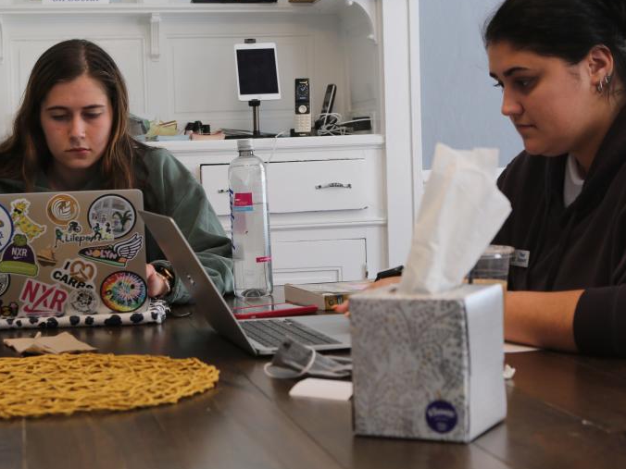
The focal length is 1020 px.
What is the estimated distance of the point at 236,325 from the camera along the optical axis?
3.89ft

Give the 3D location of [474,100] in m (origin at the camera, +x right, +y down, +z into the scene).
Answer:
(0.59, -0.49, 3.69)

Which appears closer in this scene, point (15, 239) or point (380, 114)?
point (15, 239)

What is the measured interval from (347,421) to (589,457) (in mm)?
218

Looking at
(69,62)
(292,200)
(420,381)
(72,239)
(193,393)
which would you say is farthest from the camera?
(292,200)

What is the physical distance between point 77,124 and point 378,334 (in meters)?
1.35

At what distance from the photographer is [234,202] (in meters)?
1.67

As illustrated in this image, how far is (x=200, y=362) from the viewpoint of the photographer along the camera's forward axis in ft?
3.72

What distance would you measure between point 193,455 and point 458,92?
9.95ft

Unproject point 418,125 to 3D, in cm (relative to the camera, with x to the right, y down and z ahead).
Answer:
(36, -38, 350)

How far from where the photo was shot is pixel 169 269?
66.9 inches

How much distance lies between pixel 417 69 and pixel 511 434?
9.21 feet

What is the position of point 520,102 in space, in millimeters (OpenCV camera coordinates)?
(328, -209, 1599)

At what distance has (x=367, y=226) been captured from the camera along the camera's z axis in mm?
3465

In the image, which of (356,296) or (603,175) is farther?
(603,175)

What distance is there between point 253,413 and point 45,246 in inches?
26.2

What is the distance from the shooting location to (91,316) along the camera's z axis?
149 centimetres

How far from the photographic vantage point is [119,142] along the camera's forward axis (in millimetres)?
2053

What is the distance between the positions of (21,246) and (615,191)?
86 cm

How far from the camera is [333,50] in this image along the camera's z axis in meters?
3.96

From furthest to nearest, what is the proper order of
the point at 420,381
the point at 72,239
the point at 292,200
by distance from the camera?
1. the point at 292,200
2. the point at 72,239
3. the point at 420,381

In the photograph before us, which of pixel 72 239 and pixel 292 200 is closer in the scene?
pixel 72 239

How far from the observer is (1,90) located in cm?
374
